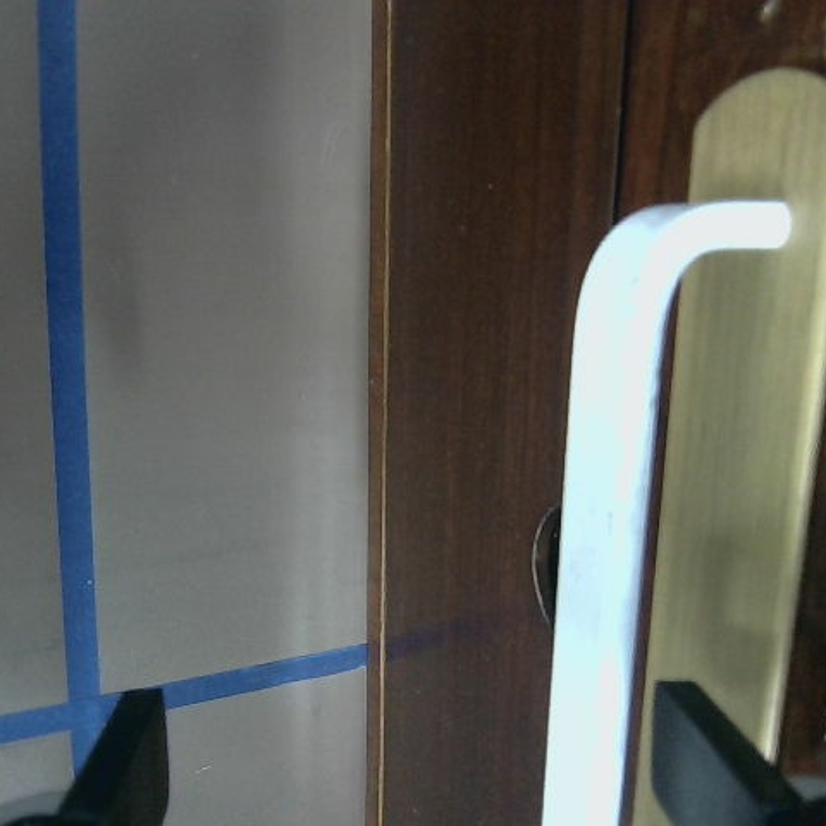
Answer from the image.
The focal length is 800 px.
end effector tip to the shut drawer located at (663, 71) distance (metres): 0.133
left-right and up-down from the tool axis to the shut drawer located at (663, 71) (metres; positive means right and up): [0.049, 0.123]
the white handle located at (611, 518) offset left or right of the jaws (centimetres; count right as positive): 3.1
